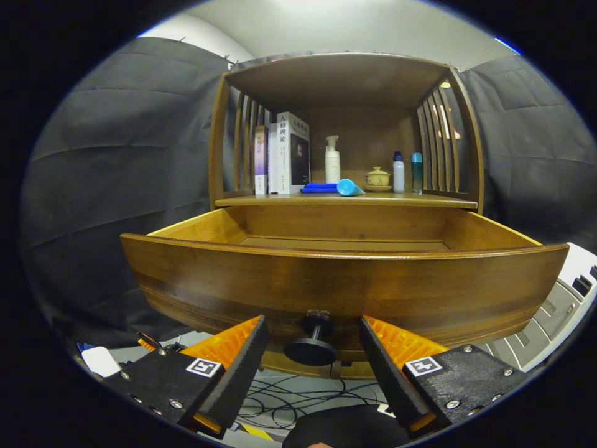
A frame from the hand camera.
- Can you tell how far the white pump bottle at (331,160) is from the camera?
- 0.563 metres.
- Does the camera see the light blue tube at (349,187) from a shorter distance than the small lidded cup at (377,179)?
- Yes.
- does the blue cloth at (319,185) sit closer to the lens than the countertop at (407,200) does
- No.
- Along the viewing direction, how far away is the spot at (413,339)?
- About 0.087 metres from the camera.
- Which is more close to camera, the spot at (192,177) or the spot at (435,314)?
- The spot at (435,314), it seems.
